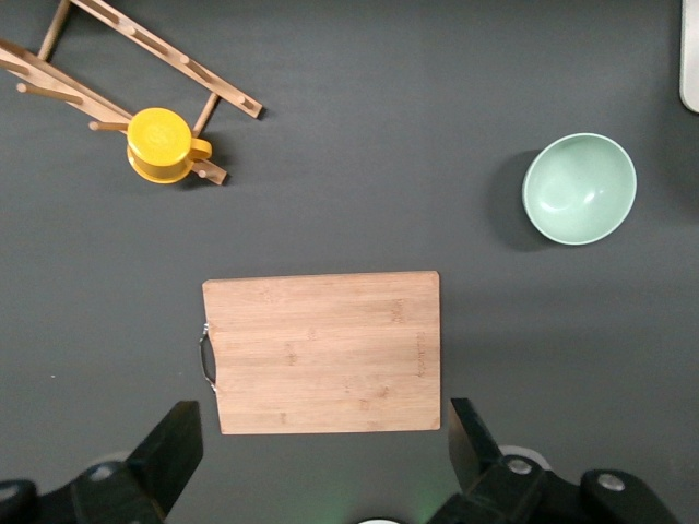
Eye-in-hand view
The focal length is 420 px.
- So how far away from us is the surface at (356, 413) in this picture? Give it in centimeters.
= 62.5
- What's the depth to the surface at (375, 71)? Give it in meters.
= 0.544
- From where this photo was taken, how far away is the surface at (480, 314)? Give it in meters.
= 0.601
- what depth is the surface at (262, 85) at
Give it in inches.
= 21.7
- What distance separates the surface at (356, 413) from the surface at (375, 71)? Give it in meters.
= 0.476
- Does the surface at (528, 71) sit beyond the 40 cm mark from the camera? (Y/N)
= Y
